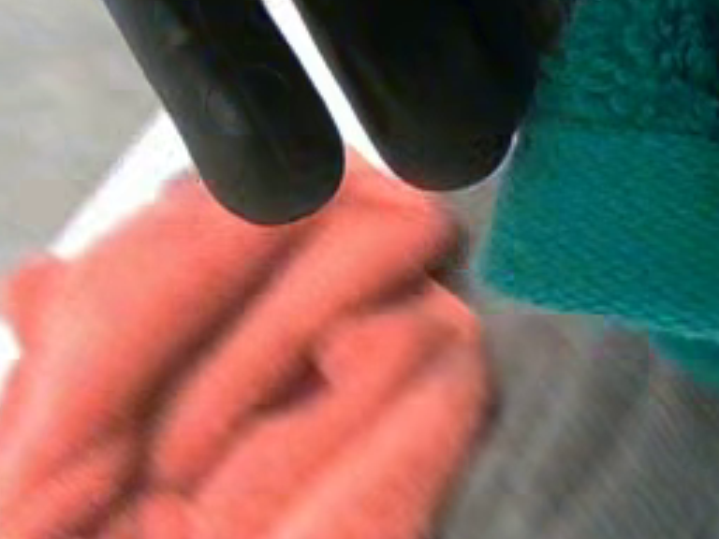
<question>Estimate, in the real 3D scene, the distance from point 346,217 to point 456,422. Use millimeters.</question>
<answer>The distance is about 93 mm.</answer>
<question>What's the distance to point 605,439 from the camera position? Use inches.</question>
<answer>Somewhere near 10.6 in.</answer>
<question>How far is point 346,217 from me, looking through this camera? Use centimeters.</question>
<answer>I'd say 37.1 cm.</answer>
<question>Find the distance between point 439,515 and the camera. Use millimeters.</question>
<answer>Its depth is about 290 mm.</answer>
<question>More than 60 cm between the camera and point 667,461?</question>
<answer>no</answer>
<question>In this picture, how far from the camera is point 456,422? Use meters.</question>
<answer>That's 0.306 m.</answer>
